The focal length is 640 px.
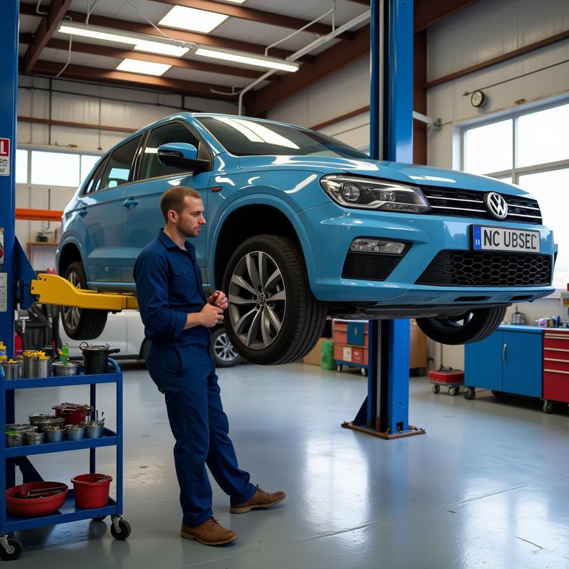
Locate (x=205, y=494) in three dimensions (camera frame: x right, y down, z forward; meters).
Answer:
(-0.36, 0.96, 2.95)

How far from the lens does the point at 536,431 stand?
217 inches

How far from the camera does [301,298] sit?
2775mm

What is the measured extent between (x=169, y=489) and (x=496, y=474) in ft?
6.89

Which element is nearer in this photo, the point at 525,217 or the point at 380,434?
the point at 525,217

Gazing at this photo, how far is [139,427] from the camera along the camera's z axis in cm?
548

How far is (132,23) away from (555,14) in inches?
226

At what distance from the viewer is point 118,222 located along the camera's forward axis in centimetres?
401

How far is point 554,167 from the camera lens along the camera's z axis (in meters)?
7.20

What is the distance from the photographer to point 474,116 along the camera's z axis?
8.00 meters

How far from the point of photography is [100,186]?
4.46 m

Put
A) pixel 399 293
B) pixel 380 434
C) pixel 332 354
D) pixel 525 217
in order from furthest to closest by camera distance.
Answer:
1. pixel 332 354
2. pixel 380 434
3. pixel 525 217
4. pixel 399 293

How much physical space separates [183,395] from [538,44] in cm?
619

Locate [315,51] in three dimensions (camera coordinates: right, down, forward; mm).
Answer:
(501, -3768, 10312)

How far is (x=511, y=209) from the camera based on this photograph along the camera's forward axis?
3109mm

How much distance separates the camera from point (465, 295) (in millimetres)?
2854

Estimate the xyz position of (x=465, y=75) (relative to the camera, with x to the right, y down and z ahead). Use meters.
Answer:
(2.30, -2.66, 8.13)

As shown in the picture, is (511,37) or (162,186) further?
(511,37)

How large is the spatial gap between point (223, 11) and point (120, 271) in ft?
19.1

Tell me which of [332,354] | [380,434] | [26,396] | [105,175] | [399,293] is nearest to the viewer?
[399,293]

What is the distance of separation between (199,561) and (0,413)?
110 cm

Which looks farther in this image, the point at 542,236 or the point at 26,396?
the point at 26,396

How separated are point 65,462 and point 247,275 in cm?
224
